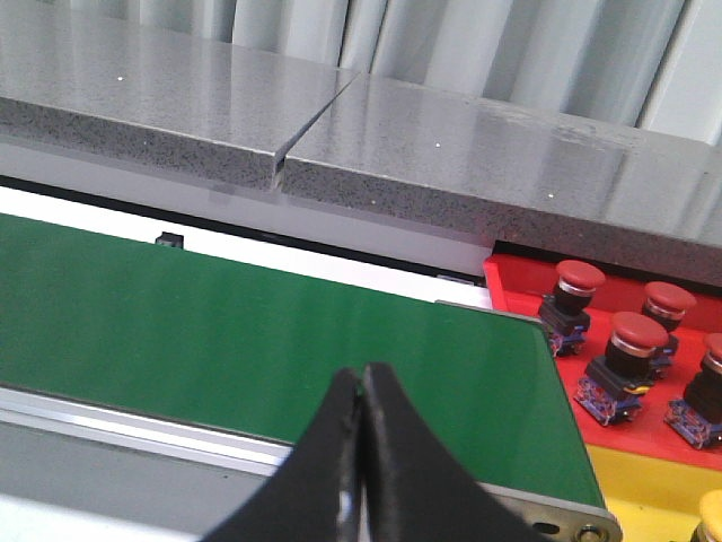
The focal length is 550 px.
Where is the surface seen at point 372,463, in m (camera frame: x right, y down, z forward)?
(0.002, 0.032, 0.087)

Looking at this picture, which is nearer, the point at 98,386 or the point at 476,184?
the point at 98,386

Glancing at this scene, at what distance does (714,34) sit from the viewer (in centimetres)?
101.1

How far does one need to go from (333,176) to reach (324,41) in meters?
0.664

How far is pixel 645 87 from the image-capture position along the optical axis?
1093 millimetres

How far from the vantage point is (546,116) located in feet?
3.245

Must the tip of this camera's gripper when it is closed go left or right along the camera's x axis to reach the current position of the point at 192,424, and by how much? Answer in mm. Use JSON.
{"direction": "left", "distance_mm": 76}

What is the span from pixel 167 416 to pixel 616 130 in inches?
38.48

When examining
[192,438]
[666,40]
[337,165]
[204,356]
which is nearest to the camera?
[192,438]

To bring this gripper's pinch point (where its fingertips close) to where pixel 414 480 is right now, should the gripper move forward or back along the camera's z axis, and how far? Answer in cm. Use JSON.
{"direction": "back", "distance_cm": 4.4}

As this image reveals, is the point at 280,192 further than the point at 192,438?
Yes

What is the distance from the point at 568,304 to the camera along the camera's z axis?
0.449 m

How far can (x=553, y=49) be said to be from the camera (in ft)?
3.656

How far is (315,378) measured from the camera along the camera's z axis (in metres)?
0.287

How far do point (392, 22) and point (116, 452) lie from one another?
0.995 meters

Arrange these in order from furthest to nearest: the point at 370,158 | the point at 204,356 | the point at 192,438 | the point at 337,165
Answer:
1. the point at 370,158
2. the point at 337,165
3. the point at 204,356
4. the point at 192,438

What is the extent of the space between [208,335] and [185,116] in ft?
1.134

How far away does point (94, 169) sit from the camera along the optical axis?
0.558 meters

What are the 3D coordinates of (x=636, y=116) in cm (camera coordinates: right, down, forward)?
(55.6, -28.1, 111.7)

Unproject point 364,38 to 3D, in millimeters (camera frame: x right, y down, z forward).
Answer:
(14, -426, 1087)

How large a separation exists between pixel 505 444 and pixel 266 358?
12.8 cm

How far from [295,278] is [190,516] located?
0.156m

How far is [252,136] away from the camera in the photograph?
55.9 centimetres

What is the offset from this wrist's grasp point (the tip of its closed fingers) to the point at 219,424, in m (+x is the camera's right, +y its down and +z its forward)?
(-0.064, 0.042, 0.132)

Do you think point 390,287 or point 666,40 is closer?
point 390,287

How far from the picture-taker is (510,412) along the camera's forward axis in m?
0.293

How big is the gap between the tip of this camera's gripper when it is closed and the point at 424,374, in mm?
197
